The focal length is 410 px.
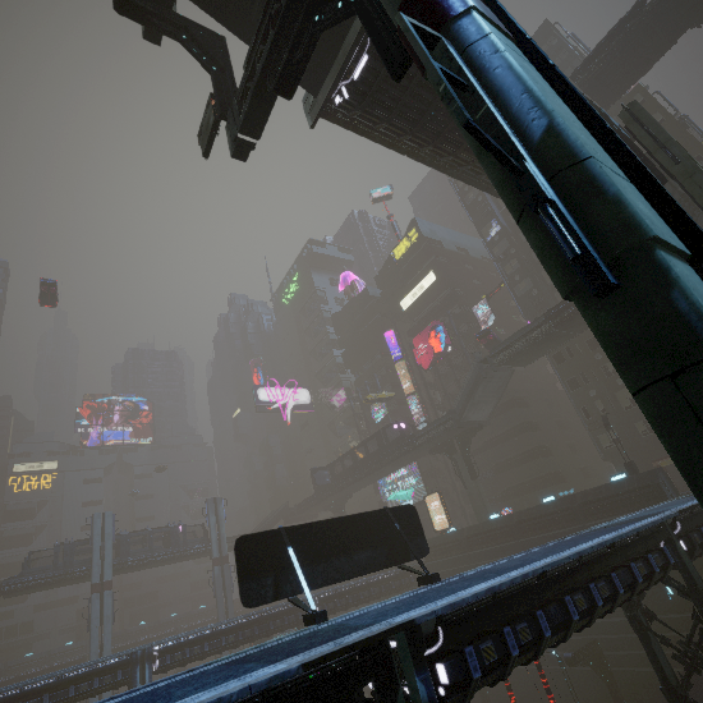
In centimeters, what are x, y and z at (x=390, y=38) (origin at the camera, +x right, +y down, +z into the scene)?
(64, -517, 693)

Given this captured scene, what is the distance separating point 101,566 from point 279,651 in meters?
52.2

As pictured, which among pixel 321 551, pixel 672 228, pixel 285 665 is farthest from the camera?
pixel 321 551

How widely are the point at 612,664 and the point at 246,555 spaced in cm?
3006

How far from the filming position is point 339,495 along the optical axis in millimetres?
59884

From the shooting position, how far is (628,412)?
38.4 meters

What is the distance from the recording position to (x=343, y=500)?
200ft

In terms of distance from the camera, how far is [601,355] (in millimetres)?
40592

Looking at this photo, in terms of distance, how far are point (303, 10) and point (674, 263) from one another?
994 cm

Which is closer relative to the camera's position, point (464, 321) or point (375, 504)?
point (464, 321)

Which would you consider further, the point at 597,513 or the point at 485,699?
the point at 485,699

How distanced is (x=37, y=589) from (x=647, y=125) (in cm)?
6774

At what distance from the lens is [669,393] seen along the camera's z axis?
2799 mm

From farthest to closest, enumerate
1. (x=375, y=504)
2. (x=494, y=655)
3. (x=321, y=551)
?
1. (x=375, y=504)
2. (x=321, y=551)
3. (x=494, y=655)

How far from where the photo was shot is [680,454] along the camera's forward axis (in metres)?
2.77

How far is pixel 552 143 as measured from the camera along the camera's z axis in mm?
3604

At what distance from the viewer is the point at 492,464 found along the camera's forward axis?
49.9 metres

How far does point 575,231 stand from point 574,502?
1361 inches

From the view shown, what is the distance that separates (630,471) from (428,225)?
44732mm

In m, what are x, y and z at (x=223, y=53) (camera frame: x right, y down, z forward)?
(-4.52, -10.42, 14.47)

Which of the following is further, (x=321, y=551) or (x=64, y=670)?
(x=64, y=670)

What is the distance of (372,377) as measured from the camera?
66.2 meters

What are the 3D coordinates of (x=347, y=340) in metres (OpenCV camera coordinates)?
(-0.93, -1.84, 75.32)
